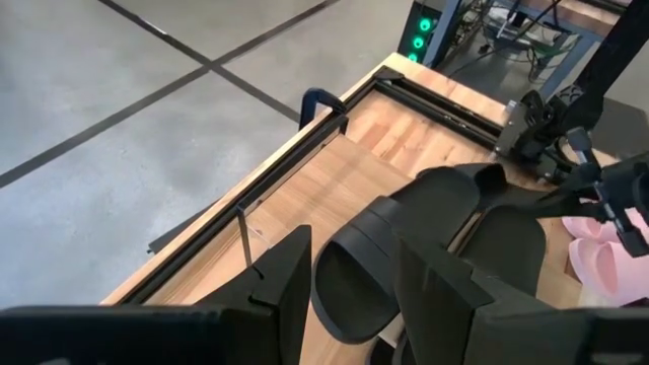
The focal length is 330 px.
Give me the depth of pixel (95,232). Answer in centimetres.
roughly 141 centimetres
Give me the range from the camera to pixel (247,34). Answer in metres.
roughly 2.54 metres
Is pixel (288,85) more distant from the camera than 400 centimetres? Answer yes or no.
no
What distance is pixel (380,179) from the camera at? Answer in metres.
roughly 0.44 metres
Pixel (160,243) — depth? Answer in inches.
roughly 34 inches
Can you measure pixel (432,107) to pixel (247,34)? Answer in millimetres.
roughly 2202 millimetres
